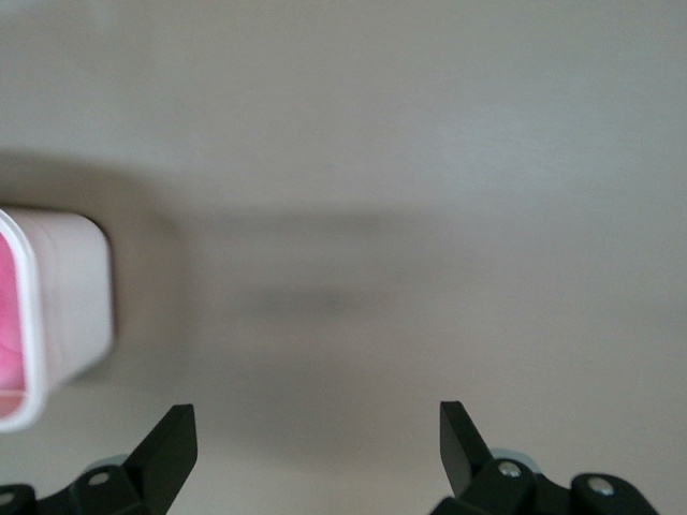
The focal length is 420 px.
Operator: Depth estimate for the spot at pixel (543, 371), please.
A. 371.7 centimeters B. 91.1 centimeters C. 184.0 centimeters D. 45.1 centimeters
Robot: D. 45.1 centimeters
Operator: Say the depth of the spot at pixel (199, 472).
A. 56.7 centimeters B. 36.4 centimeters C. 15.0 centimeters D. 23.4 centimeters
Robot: A. 56.7 centimeters
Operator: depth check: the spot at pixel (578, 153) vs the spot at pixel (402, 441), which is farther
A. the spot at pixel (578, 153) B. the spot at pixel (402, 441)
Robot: B. the spot at pixel (402, 441)
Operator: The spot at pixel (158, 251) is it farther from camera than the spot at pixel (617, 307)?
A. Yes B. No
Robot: A. Yes
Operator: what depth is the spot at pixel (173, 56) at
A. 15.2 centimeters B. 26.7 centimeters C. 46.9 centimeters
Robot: C. 46.9 centimeters
